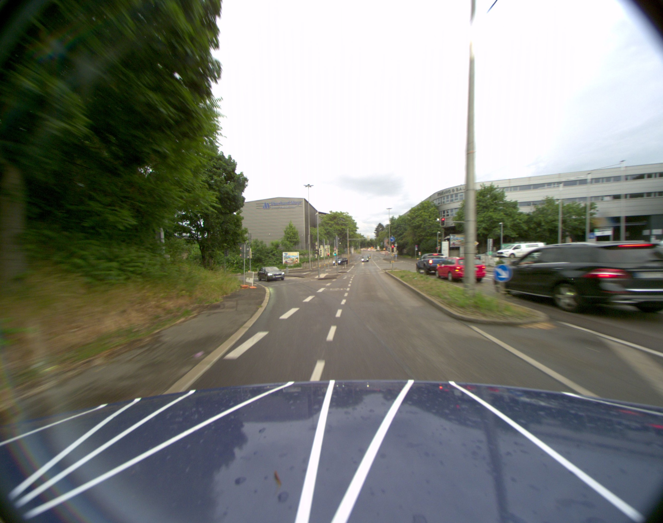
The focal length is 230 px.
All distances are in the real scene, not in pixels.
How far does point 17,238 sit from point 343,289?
10.9m

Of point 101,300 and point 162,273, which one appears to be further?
point 162,273

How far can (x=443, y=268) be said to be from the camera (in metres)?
15.0

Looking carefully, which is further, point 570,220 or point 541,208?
point 541,208

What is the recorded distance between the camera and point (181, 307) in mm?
8088

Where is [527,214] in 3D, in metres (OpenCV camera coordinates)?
(37.83, -9.66, 45.34)

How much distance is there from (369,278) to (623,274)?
46.2 ft

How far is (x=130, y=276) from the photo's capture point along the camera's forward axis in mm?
6658

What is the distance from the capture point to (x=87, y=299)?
491 cm

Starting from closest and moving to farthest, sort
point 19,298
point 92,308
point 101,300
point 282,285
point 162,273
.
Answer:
point 19,298 → point 92,308 → point 101,300 → point 162,273 → point 282,285

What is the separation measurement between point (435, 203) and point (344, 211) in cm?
2473

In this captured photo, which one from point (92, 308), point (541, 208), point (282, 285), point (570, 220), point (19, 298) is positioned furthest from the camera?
point (541, 208)

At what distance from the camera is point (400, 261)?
156 feet

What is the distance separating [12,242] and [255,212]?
193ft

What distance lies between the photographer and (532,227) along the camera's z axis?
46.0m

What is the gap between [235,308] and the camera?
8.93 meters

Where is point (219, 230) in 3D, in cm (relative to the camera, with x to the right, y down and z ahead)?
(-1071, -317, 2199)

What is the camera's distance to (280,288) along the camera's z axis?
632 inches

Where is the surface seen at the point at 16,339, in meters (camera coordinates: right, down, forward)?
(-4.72, 1.13, 3.48)

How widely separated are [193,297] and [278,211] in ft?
173

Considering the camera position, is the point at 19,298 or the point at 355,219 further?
the point at 355,219

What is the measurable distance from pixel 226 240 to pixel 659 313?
96.0 feet

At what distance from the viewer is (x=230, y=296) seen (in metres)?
12.0
